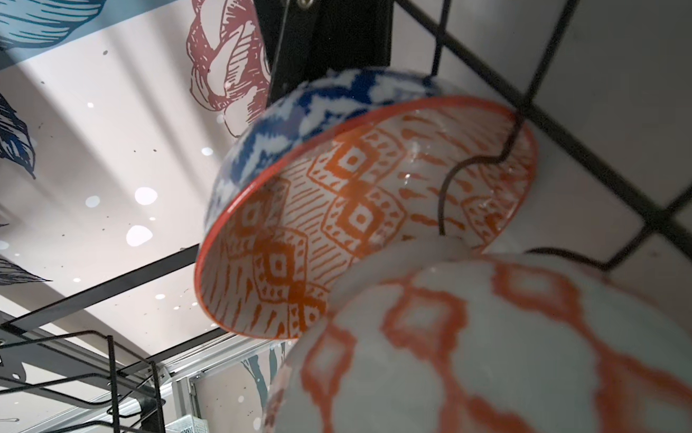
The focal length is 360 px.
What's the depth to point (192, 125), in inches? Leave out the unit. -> 12.6
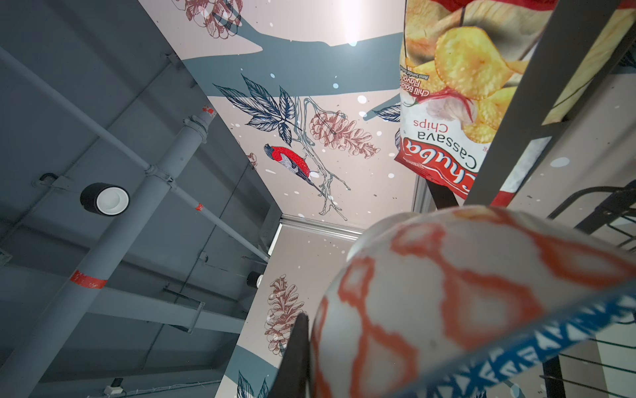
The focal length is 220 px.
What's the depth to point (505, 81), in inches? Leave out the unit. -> 7.3
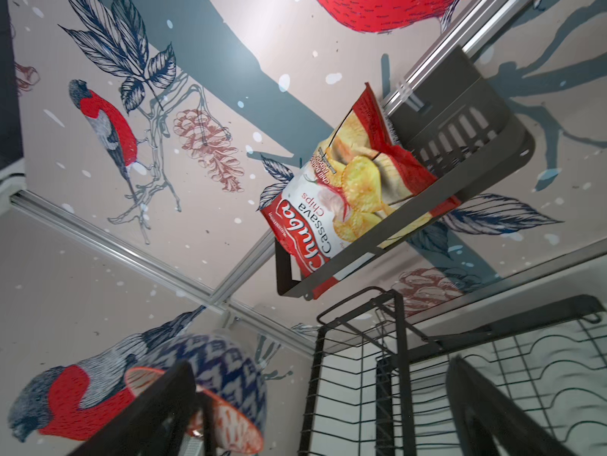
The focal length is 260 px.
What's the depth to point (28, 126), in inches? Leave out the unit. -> 22.0
